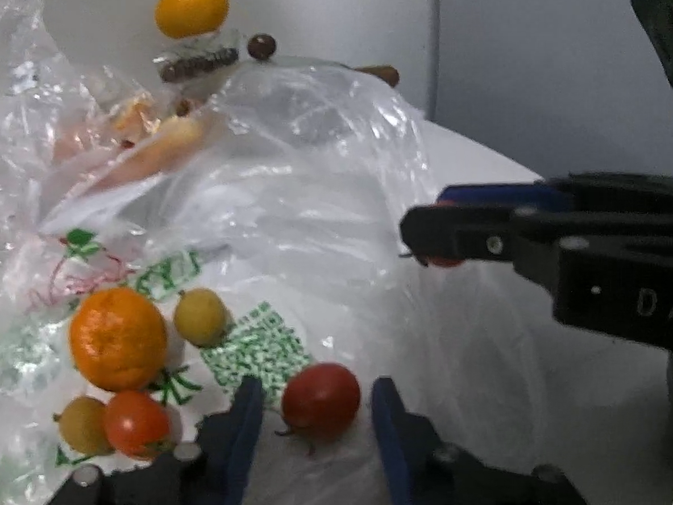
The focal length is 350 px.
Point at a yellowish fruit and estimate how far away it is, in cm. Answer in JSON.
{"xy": [200, 315], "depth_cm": 14.4}
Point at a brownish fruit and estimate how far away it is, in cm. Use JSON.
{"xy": [81, 424], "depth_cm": 10.8}
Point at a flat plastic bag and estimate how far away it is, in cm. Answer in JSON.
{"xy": [260, 342], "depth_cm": 15.6}
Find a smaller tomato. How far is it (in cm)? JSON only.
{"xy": [137, 424], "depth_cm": 10.6}
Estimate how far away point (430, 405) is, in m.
0.13
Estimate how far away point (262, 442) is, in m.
0.12
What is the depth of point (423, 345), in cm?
14.7
